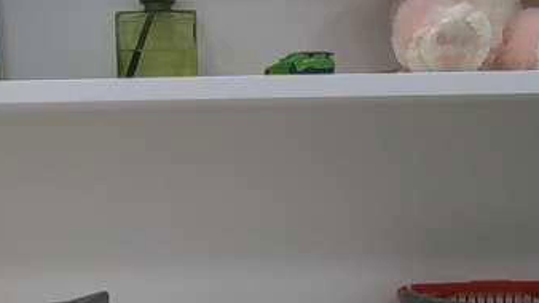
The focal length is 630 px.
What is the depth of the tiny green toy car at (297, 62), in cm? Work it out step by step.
Real size ≈ 5.0 cm
Edge pixels: (276, 62), (334, 62)
Size in the image = 334 - 276 = 58 px
Depth = focal length * real size / size in the image = 630 * 5.0 / 58 = 54.3 cm
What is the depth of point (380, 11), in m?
0.720
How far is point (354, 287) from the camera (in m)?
0.739
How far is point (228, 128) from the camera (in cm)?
72.9
